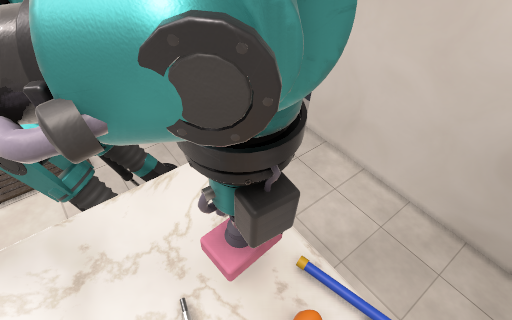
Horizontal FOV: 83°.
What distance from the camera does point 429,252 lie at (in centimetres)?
134.6

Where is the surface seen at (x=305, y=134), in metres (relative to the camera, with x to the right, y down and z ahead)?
(0.328, -0.169, 1.916)

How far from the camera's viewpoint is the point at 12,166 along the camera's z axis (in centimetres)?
68.1

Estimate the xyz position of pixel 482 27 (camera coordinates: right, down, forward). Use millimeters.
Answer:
(784, -459, 1002)

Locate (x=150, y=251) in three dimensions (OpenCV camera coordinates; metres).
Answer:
(-0.129, 0.112, 0.353)

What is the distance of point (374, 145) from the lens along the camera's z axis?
5.189ft

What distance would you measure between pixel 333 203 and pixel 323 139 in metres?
0.514

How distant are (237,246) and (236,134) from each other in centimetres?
18.6

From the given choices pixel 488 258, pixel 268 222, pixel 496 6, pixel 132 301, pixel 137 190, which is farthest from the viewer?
pixel 488 258

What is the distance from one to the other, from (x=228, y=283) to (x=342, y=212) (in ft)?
4.123

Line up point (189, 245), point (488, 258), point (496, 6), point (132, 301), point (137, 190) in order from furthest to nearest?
point (488, 258)
point (496, 6)
point (137, 190)
point (189, 245)
point (132, 301)

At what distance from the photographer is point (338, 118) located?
170.9cm

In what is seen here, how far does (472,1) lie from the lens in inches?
39.15

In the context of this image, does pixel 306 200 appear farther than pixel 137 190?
Yes

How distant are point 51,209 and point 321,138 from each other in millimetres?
1559

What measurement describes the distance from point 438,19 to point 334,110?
69.5 cm

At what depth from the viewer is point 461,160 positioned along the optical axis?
1246 mm

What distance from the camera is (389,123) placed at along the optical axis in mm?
1451

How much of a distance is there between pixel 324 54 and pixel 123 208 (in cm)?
38.2

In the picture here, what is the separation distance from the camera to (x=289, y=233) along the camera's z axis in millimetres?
378

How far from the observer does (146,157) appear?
94.6 cm

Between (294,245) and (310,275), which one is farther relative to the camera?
(294,245)

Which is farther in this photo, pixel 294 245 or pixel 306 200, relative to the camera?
pixel 306 200
